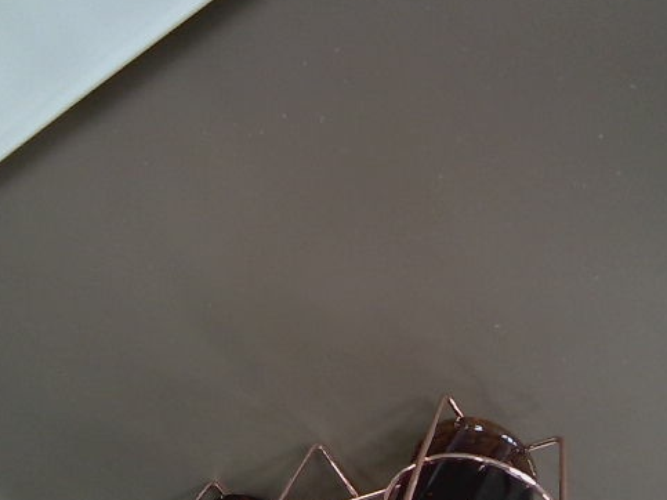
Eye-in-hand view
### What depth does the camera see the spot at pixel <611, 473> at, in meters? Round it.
0.34 m.

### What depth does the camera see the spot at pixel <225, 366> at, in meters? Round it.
0.37 m.

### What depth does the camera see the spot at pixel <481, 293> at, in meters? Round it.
0.32 m.

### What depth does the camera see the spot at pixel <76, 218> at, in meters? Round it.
0.35 m.

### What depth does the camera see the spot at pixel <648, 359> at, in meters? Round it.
0.31 m.

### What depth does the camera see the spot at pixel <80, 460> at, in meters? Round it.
0.43 m.

